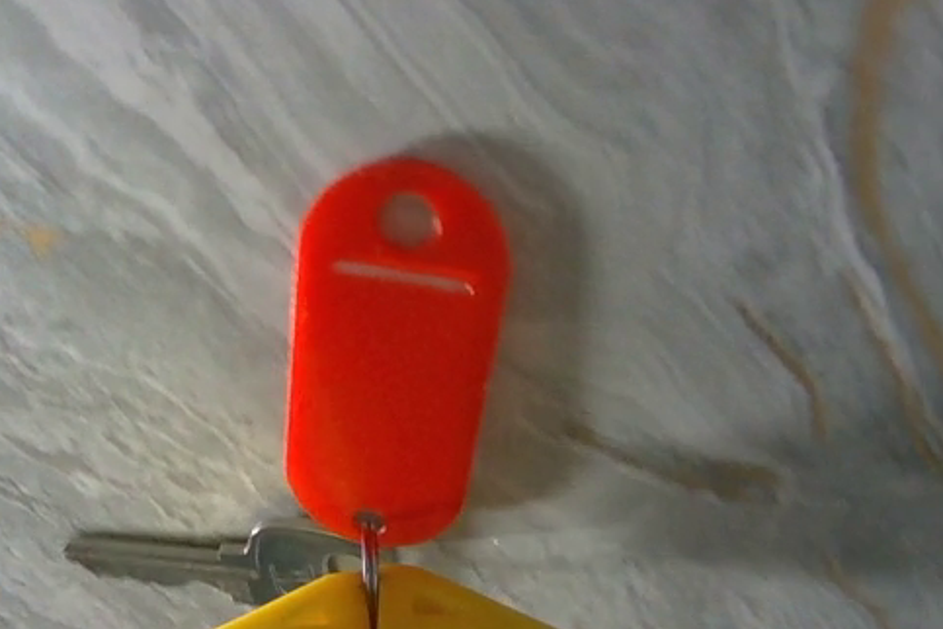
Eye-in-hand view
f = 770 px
The red key at (403, 260) remains still. In the picture, must the silver key at (289, 553) travel down or up to get to it? Answer: up
Is the red key at (403, 260) too wide to go between the gripper's fingers at their full opening of 1 centimetre? (yes/no) Answer: yes
